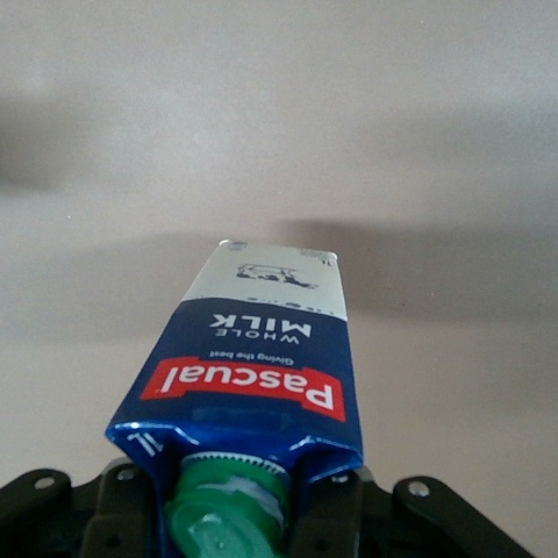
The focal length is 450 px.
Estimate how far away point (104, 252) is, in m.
0.409
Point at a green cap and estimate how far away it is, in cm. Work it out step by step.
Location: (223, 512)
Opposite edges: (166, 505), (287, 505)
Size in the image = 287 - 166 = 121 px
Real size ≈ 3.0 cm
Depth = focal length · real size / size in the image = 450 · 3.0 / 121 = 11.2 cm
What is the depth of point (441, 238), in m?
0.373
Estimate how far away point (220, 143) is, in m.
0.367
